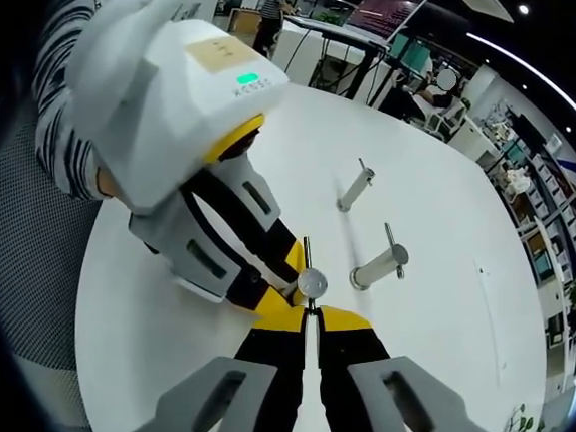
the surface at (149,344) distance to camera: 119 millimeters
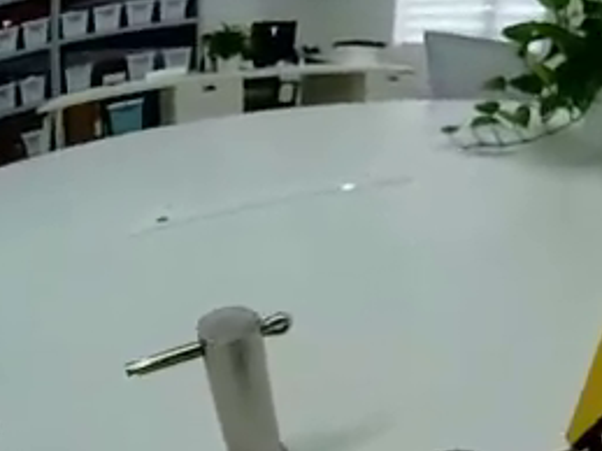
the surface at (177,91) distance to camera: 2641 millimeters
